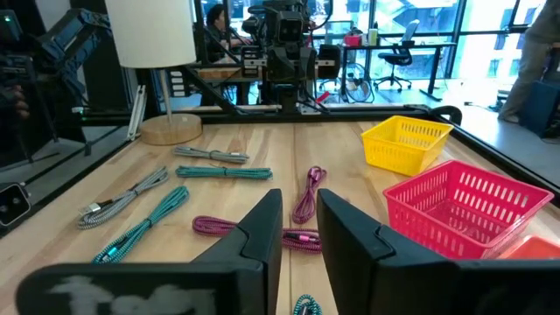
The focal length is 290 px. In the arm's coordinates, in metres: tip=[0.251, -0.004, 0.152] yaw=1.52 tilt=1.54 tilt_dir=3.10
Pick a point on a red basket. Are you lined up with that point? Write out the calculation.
Red basket: pixel (461, 208)
Going straight down, the gripper lands: below the picture
Gap right in the picture ≈ 0.221 m
Gap up in the picture ≈ 0.227 m
Picture right, in the arm's axes = (cos(yaw), sin(yaw)) = (cos(1.52), sin(1.52)) = (0.051, 0.999)
Picture up, in the arm's axes = (-sin(yaw), cos(yaw)) = (-0.999, 0.051)
Move = gap right × picture right + gap up × picture up = 0.221 × (0.051, 0.999) + 0.227 × (-0.999, 0.051) = (-0.216, 0.232) m
New position = tip + move = (0.251, -0.004) + (-0.216, 0.232) = (0.035, 0.228) m
Distance to move = √((-0.216)² + 0.232²) = 0.317 m
Lined up (within 0.02 m)? 0.317 ≥ 0.02, so no
